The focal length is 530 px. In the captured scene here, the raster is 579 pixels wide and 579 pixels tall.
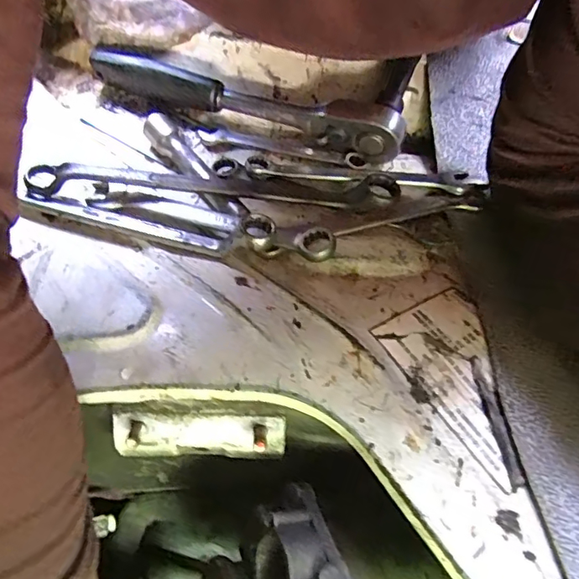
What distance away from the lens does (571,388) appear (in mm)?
258

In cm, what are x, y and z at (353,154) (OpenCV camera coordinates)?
(4.6, -9.7, 37.9)

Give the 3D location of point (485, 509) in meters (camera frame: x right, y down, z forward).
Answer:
(0.092, 0.103, 0.247)

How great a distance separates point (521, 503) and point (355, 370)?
3.89 inches

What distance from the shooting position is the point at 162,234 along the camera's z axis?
33.8cm

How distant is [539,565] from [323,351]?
138mm

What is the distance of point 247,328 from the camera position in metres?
0.30

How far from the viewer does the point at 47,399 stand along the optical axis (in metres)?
0.23

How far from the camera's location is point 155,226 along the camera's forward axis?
33.9 cm

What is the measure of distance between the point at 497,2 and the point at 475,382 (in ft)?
0.64

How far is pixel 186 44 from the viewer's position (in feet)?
1.38

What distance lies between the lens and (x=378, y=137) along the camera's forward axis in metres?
0.36

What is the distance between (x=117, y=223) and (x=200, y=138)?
10.4 cm

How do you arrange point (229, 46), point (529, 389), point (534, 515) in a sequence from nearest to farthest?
point (534, 515) < point (529, 389) < point (229, 46)

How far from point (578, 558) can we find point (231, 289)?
0.710 ft

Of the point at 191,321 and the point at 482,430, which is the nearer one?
the point at 482,430

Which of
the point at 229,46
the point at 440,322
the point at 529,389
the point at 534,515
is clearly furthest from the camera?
the point at 229,46

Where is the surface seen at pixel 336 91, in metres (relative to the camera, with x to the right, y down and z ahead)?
(0.037, -0.154, 0.410)

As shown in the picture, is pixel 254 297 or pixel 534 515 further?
pixel 254 297

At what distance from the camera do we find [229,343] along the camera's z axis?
28.9cm

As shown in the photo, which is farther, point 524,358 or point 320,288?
point 320,288

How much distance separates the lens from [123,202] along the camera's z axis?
13.71 inches

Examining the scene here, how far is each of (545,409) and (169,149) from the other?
0.944 feet
